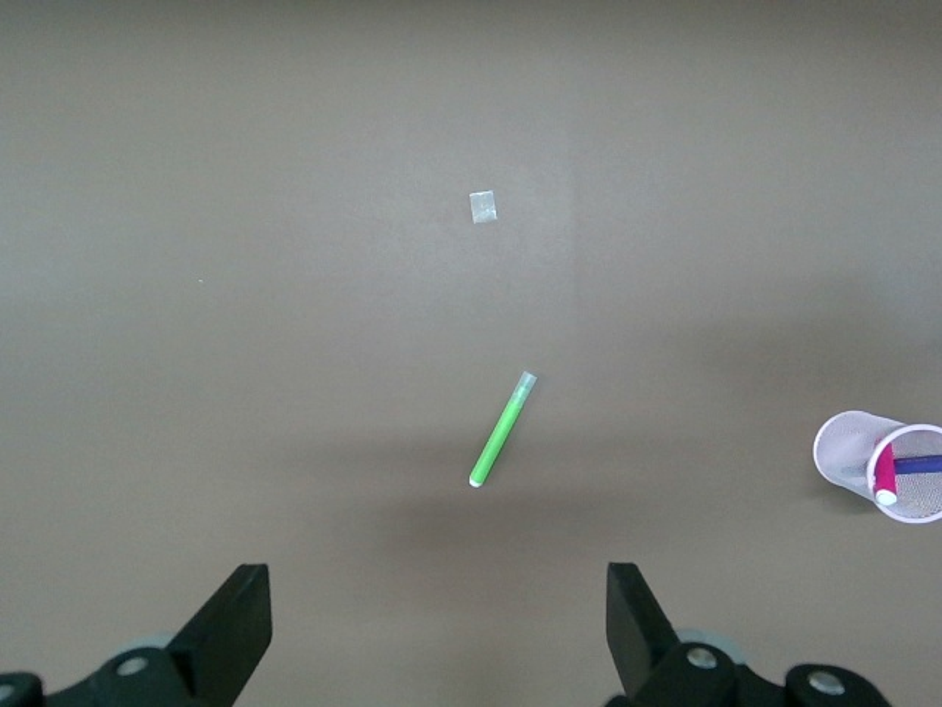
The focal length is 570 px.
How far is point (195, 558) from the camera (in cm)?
62.2
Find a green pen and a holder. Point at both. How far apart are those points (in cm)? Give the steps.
Green pen: at (501, 432), depth: about 59.3 cm
Holder: at (845, 449), depth: about 55.2 cm
Difference across the image: about 33.5 cm
Depth difference = 59.3 - 55.2 = 4.1 cm
Distance = sqrt(difference across the image^2 + depth difference^2) = sqrt(33.5^2 + 4.1^2) = 33.7 cm
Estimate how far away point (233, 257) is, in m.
0.590
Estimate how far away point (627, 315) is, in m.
0.588
